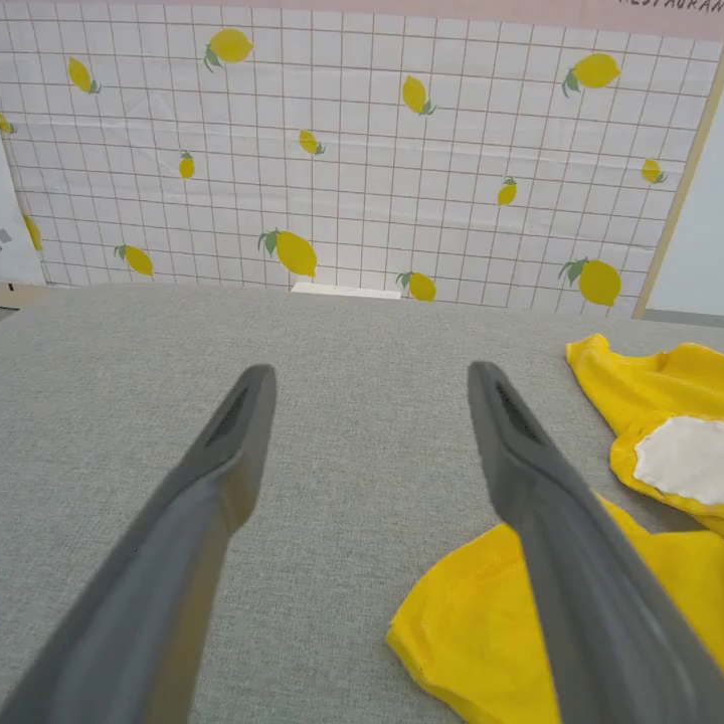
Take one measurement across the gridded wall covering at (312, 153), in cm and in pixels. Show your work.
True size ≈ 122.2 cm
Opposite edges: (4, 137), (682, 174)
Apparent size = √((682 − 4)² + (174 − 137)²) = 679 px
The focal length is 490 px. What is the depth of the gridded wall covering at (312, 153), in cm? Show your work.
Depth = focal length × true size ÷ apparent size = 490 × 122.2 ÷ 679 = 88.2 cm
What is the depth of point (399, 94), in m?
0.81
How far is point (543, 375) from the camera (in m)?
0.34
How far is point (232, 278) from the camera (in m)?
1.01
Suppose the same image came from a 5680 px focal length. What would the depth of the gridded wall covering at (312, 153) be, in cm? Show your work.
Depth = focal length × true size ÷ apparent size = 5680 × 122.2 ÷ 679 = 1022.2 cm
